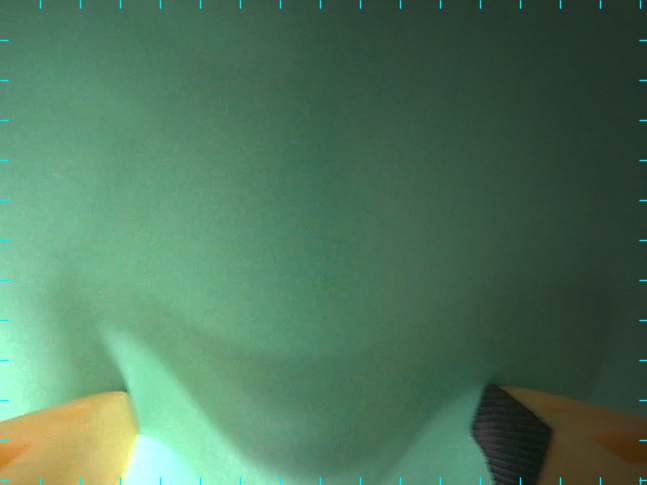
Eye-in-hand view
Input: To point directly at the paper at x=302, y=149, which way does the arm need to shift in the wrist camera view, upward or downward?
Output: up
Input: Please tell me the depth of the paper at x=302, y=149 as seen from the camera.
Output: 7.0 centimeters
